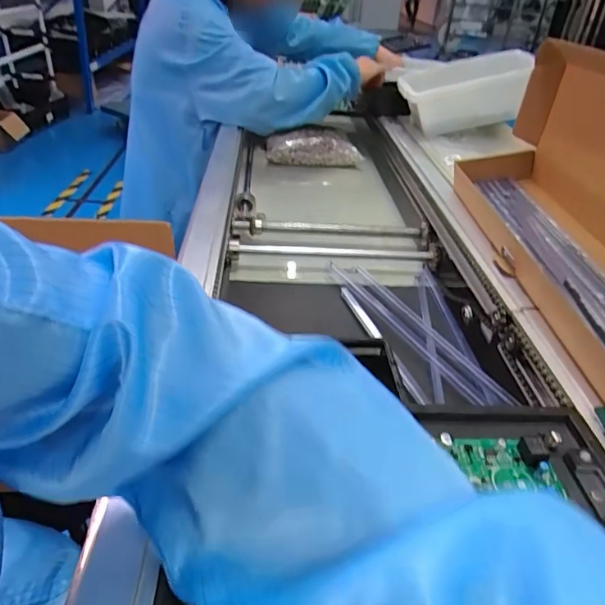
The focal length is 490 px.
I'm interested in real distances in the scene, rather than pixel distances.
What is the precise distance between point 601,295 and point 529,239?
0.138m

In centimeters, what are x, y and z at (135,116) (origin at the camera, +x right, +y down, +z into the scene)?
(-42.5, -47.4, 124.3)

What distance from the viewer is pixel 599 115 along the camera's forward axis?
1.966 ft

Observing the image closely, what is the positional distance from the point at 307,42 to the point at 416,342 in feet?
3.402

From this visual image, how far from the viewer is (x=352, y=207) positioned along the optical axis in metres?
1.164

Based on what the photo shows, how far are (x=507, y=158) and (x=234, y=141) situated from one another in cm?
57.4

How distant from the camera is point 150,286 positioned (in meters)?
0.238

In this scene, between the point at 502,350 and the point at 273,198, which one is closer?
the point at 502,350

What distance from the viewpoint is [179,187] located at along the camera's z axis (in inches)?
52.64

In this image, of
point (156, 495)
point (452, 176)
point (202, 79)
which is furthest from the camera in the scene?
point (202, 79)

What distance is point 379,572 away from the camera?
189 mm

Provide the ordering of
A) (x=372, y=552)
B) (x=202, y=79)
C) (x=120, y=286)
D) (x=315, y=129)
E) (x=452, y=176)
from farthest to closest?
(x=315, y=129)
(x=202, y=79)
(x=452, y=176)
(x=120, y=286)
(x=372, y=552)

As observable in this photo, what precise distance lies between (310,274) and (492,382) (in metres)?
0.333

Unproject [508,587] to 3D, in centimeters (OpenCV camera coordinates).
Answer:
(7.5, 10.3, 17.7)

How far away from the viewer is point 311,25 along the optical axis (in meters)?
1.264

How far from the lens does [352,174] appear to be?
1.185m

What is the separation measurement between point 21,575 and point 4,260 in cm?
28.7

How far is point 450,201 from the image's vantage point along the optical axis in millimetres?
823

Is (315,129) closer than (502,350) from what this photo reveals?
No

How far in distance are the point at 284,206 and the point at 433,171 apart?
0.310 metres

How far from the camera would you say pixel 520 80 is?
3.047 ft

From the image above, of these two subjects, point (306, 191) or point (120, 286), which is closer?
point (120, 286)

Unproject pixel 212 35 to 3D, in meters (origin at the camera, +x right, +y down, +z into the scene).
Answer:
(-0.178, -0.529, 0.966)
